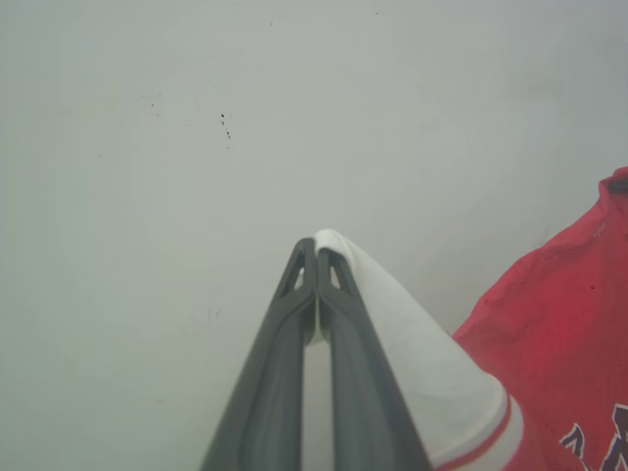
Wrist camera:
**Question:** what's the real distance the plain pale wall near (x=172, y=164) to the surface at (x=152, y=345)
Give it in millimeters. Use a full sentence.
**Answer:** The distance of the plain pale wall near (x=172, y=164) from the surface at (x=152, y=345) is about 261mm.

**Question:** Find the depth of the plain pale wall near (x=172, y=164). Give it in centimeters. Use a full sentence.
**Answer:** Looking through the camera, the plain pale wall near (x=172, y=164) is about 44.6cm away.

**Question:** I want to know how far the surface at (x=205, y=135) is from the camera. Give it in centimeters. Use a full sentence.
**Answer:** Seen from the camera, the surface at (x=205, y=135) lies at a depth of 45.3cm.

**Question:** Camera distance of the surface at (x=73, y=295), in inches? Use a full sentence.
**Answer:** Relative to the camera, the surface at (x=73, y=295) sits at a depth of 17.3in.

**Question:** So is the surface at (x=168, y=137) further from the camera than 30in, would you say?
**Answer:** No

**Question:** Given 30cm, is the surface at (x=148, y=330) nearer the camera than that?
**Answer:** No

